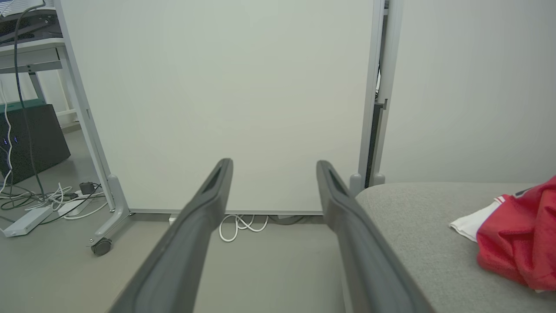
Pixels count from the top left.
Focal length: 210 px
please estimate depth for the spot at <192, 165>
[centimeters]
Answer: about 80.9 centimeters
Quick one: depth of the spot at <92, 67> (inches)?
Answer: about 27.5 inches
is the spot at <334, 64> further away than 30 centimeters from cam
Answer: yes
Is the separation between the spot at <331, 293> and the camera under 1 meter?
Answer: yes
